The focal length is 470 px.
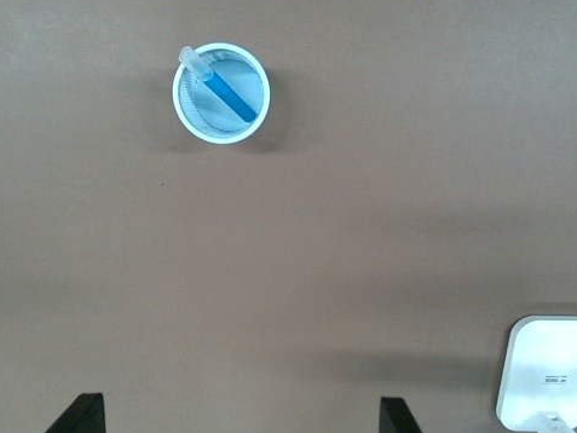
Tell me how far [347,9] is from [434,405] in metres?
0.515

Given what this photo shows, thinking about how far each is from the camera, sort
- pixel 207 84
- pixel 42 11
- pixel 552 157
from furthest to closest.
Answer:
pixel 552 157 → pixel 42 11 → pixel 207 84

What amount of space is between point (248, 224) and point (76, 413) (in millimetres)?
437

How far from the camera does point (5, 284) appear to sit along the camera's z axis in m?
0.567

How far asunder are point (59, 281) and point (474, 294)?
1.715 ft

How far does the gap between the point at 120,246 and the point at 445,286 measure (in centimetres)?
40.8

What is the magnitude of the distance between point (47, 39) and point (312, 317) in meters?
0.444

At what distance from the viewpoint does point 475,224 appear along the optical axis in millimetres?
576

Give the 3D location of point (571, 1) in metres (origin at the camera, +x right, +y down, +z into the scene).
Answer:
(0.309, -0.234, 0.525)

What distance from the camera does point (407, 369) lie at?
24.30 inches

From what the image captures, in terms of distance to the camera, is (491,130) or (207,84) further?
(491,130)

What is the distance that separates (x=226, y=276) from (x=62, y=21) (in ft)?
1.111

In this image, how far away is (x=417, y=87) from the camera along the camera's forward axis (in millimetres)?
537

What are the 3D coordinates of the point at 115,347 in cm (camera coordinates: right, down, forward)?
(-22.4, 17.0, 59.2)

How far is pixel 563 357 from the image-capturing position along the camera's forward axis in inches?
23.73

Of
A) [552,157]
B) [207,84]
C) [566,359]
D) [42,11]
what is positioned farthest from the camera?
[566,359]

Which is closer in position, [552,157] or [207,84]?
[207,84]

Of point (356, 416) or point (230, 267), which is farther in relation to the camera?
point (356, 416)

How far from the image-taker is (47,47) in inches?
20.10

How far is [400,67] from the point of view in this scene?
20.94 inches

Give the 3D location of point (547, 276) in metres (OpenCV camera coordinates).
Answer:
(0.329, 0.076, 0.596)

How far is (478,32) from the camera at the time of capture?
52.7 cm

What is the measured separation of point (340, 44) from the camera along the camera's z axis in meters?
0.523
